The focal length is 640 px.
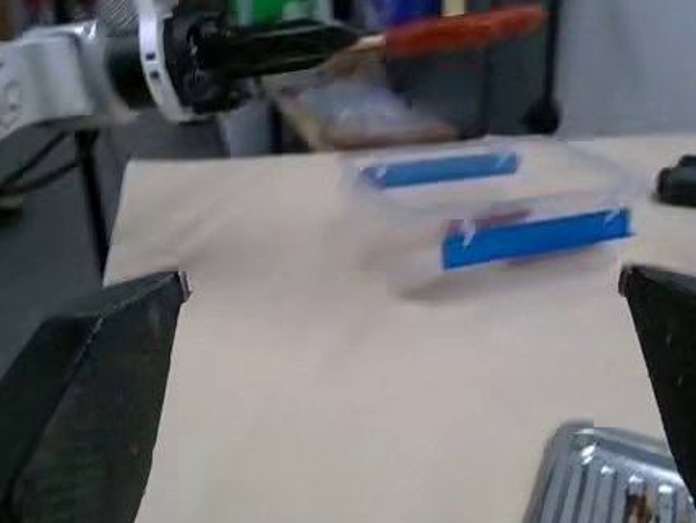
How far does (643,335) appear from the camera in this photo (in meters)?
0.10

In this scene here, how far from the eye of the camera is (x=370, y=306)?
0.39m

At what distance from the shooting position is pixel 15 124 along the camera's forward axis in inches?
14.34

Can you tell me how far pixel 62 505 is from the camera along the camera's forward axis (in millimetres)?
63

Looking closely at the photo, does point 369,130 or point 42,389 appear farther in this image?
point 369,130

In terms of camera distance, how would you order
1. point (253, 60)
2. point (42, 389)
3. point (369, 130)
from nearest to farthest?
point (42, 389) < point (253, 60) < point (369, 130)

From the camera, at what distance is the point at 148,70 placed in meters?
0.36

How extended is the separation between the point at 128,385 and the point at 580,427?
0.24m

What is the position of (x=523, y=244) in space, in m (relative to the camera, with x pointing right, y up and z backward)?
(0.106, 0.010, -0.382)

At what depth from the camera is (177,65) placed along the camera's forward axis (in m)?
0.36

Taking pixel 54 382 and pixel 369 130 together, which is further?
pixel 369 130

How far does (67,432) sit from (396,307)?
0.33 metres

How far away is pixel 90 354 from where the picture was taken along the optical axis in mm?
70

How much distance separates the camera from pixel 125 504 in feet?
0.26

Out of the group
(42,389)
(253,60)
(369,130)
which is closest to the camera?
(42,389)

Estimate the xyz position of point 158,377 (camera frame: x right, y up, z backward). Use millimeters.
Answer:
(-27, -16, -91)

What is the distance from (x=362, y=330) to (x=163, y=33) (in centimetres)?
20.1

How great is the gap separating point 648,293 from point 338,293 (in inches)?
12.55

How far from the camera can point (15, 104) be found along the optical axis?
361 mm

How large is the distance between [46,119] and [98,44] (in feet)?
0.18

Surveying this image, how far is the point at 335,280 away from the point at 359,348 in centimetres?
7.8

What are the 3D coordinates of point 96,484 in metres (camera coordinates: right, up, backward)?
(-0.027, -0.024, -0.070)
